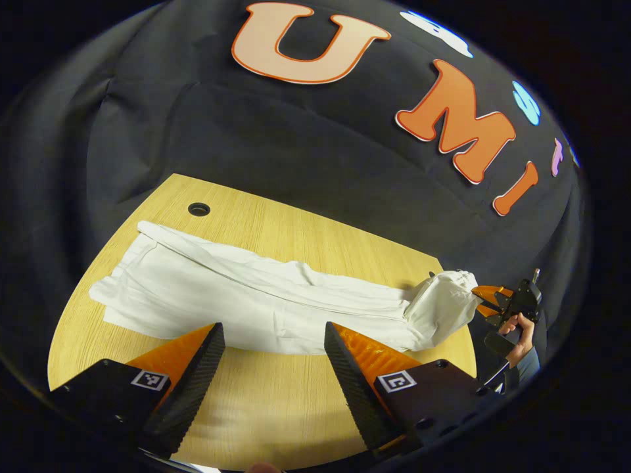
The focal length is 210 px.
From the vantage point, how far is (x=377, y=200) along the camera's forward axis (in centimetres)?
61.0

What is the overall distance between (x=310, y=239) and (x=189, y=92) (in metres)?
0.55

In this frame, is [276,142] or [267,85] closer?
[267,85]

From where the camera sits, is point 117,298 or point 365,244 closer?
point 117,298

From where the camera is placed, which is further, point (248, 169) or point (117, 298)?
point (248, 169)

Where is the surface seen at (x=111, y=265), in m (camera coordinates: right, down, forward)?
(-0.348, 0.057, 0.232)

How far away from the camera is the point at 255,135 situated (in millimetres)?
460

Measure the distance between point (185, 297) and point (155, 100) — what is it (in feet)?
1.79

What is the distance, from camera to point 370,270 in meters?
0.56

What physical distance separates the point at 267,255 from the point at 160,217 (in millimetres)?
267

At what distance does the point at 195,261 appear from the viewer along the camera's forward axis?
33.6cm

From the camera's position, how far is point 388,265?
630 mm

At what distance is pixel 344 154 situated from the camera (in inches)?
19.30

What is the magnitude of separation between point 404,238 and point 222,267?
0.65 m

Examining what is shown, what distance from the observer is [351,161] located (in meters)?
0.51

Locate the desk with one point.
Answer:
[275,401]

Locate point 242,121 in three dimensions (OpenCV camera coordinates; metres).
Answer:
(-0.166, -0.328, 0.428)

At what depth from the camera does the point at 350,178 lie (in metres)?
0.55
